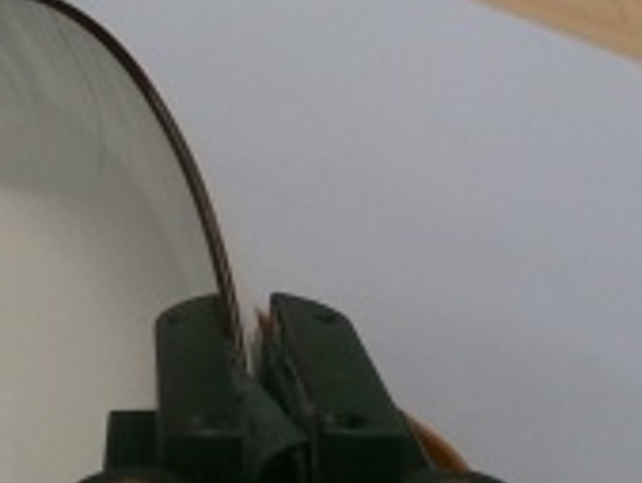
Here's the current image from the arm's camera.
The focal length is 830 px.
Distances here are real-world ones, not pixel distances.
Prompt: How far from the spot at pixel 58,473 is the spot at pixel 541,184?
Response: 27.1 centimetres

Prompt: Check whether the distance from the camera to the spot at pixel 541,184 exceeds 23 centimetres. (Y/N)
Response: Y

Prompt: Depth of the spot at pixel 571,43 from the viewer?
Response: 43.4 centimetres

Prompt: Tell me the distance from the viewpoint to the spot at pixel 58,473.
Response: 15.3 centimetres

